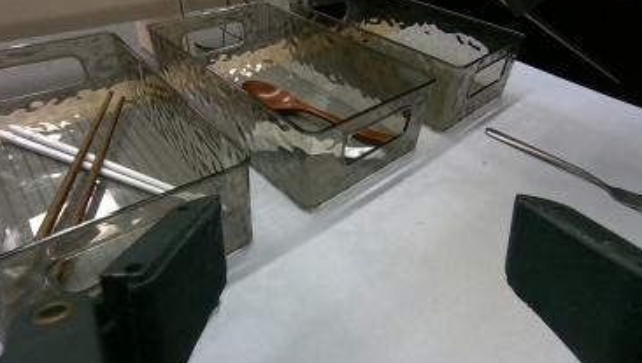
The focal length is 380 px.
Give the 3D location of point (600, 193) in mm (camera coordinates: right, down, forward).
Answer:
(265, 12, 347)

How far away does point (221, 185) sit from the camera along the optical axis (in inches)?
9.05

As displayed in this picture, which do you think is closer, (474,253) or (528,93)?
(474,253)

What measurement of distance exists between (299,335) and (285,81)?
13.13 inches

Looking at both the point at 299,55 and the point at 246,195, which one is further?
the point at 299,55

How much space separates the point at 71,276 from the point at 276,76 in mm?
327

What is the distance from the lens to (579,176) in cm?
36.4

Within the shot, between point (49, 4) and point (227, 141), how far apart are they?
1361mm

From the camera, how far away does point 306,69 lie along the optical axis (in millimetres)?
476

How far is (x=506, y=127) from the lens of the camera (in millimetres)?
428

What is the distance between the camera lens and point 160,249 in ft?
0.229

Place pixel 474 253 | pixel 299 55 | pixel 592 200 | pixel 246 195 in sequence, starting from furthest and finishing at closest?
pixel 299 55
pixel 592 200
pixel 474 253
pixel 246 195

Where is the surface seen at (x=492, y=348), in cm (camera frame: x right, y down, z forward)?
(10.6, 10.4, 22.9)

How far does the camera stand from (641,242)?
300mm

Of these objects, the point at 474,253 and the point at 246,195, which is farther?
the point at 474,253

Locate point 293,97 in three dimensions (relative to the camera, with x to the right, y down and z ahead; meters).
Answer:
(-0.029, -0.091, 0.414)

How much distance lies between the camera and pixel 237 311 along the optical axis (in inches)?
9.49

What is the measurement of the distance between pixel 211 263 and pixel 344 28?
0.411 meters

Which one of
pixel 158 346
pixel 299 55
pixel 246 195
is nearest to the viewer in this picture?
pixel 158 346

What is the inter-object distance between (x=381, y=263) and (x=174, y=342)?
219 millimetres

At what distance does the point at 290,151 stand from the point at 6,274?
175 millimetres

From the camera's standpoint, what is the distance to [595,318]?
0.069 meters

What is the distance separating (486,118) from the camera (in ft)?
1.441
